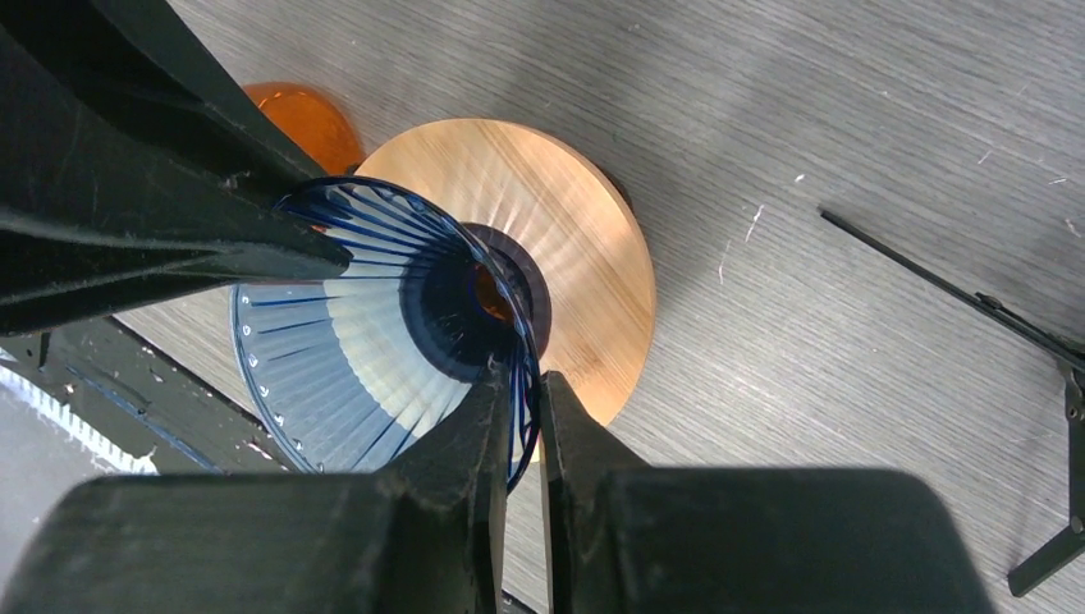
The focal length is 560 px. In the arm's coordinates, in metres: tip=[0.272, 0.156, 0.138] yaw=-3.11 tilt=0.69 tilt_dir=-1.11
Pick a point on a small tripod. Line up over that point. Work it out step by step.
Small tripod: pixel (1022, 582)
Spot straight below the gripper: (559, 345)
Gap right in the picture ≈ 0.181 m
Gap up in the picture ≈ -0.114 m
Picture right, in the arm's axes = (cos(yaw), sin(yaw)) = (cos(-3.11), sin(-3.11)) = (-1.000, -0.032)
Picture up, in the arm's axes = (-sin(yaw), cos(yaw)) = (0.032, -1.000)
Move = gap right × picture right + gap up × picture up = 0.181 × (-1.000, -0.032) + (-0.114) × (0.032, -1.000) = (-0.185, 0.108) m
Target = tip + move = (0.272, 0.156) + (-0.185, 0.108) = (0.087, 0.264) m
Distance to move = √((-0.185)² + 0.108²) = 0.214 m
Lined up already (within 0.02 m)? 0.214 ≥ 0.02, so no
